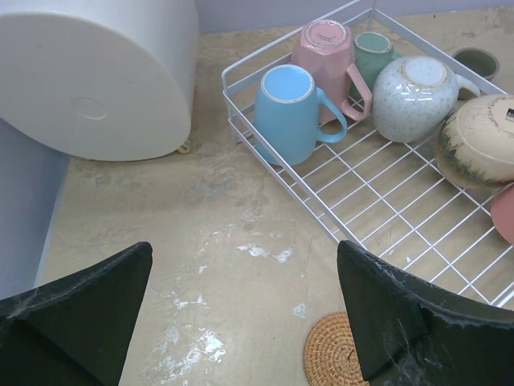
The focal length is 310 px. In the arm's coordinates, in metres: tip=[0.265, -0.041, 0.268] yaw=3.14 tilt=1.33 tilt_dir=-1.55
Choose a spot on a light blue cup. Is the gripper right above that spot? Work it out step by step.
Light blue cup: at (287, 100)
Going straight down, the gripper lands at: (268, 317)
Error right in the picture ≈ 0.031 m
Error up in the picture ≈ 0.193 m
Picture right, in the arm's axes = (cos(yaw), sin(yaw)) = (cos(3.14), sin(3.14)) = (-1.000, 0.002)
Picture up, in the arm's axes = (-sin(yaw), cos(yaw)) = (-0.002, -1.000)
Move = error right * picture right + error up * picture up = 0.031 * (-1.000, 0.002) + 0.193 * (-0.002, -1.000) = (-0.031, -0.193) m
Goal = tip + move = (0.265, -0.041) + (-0.031, -0.193) = (0.234, -0.234) m
Distance to move = sqrt((-0.031)^2 + (-0.193)^2) = 0.195 m
Lined up (within 0.02 m)? 0.195 >= 0.02, so no
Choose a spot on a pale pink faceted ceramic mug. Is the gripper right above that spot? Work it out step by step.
Pale pink faceted ceramic mug: at (324, 48)
Going straight down, the gripper lands at: (268, 317)
Error right in the picture ≈ 0.075 m
Error up in the picture ≈ 0.261 m
Picture right, in the arm's axes = (cos(yaw), sin(yaw)) = (cos(3.14), sin(3.14)) = (-1.000, 0.002)
Picture up, in the arm's axes = (-sin(yaw), cos(yaw)) = (-0.002, -1.000)
Move = error right * picture right + error up * picture up = 0.075 * (-1.000, 0.002) + 0.261 * (-0.002, -1.000) = (-0.076, -0.261) m
Goal = tip + move = (0.265, -0.041) + (-0.076, -0.261) = (0.189, -0.302) m
Distance to move = sqrt((-0.076)^2 + (-0.261)^2) = 0.272 m
Lined up (within 0.02 m)? 0.272 >= 0.02, so no
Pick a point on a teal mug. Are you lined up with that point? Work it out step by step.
Teal mug: at (375, 52)
Going straight down, the gripper lands at: (268, 317)
Error right in the picture ≈ 0.153 m
Error up in the picture ≈ 0.311 m
Picture right, in the arm's axes = (cos(yaw), sin(yaw)) = (cos(3.14), sin(3.14)) = (-1.000, 0.002)
Picture up, in the arm's axes = (-sin(yaw), cos(yaw)) = (-0.002, -1.000)
Move = error right * picture right + error up * picture up = 0.153 * (-1.000, 0.002) + 0.311 * (-0.002, -1.000) = (-0.154, -0.311) m
Goal = tip + move = (0.265, -0.041) + (-0.154, -0.311) = (0.111, -0.352) m
Distance to move = sqrt((-0.154)^2 + (-0.311)^2) = 0.347 m
Lined up (within 0.02 m)? 0.347 >= 0.02, so no
